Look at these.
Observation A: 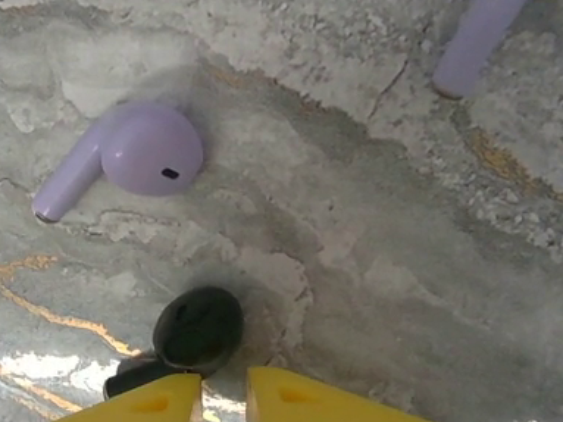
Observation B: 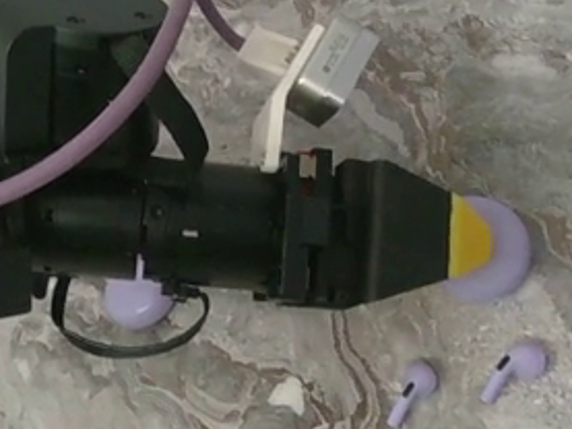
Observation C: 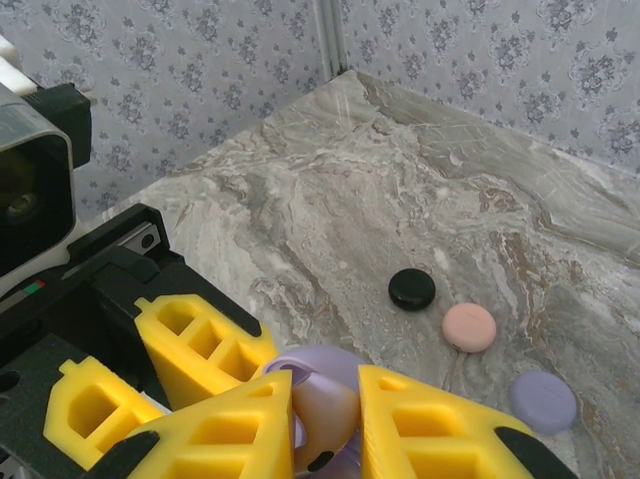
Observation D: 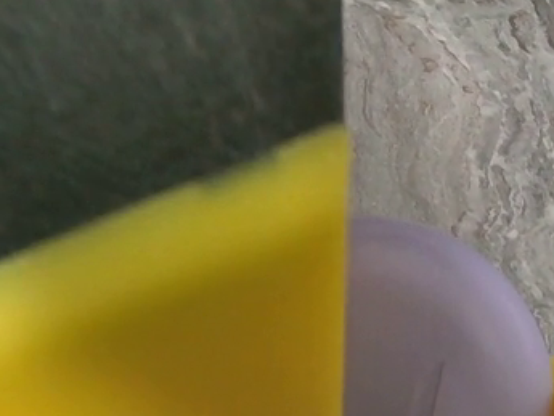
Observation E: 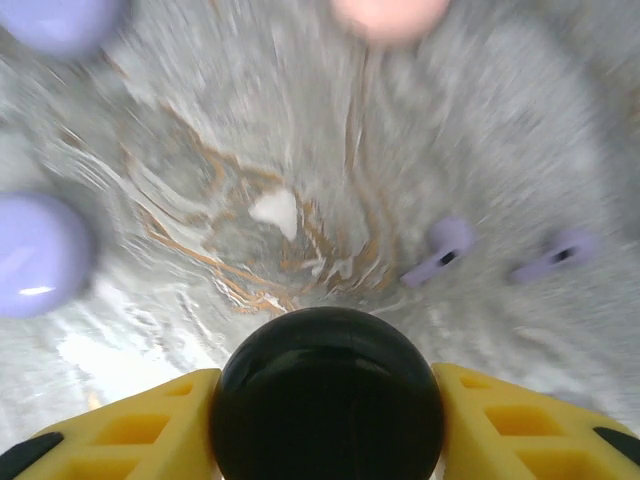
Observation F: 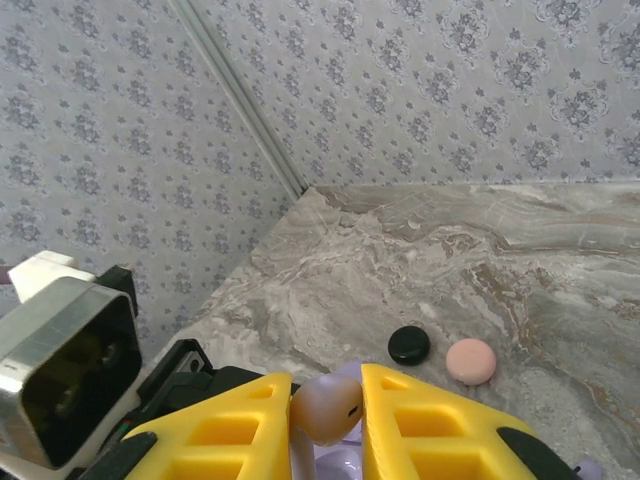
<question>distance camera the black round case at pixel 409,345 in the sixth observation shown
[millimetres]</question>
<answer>442 mm</answer>
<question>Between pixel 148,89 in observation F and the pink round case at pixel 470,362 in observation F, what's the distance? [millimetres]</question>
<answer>694 mm</answer>
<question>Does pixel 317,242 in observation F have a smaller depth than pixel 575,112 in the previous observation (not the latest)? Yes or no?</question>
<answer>no</answer>
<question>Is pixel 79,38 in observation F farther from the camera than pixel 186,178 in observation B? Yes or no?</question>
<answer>yes</answer>
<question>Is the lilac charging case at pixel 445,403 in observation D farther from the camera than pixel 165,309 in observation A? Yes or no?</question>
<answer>no</answer>
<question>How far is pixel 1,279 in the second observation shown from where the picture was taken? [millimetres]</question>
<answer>294 mm</answer>
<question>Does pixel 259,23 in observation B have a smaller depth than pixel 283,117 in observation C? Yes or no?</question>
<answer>yes</answer>
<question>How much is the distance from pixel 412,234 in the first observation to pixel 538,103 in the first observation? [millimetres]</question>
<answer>27 mm</answer>
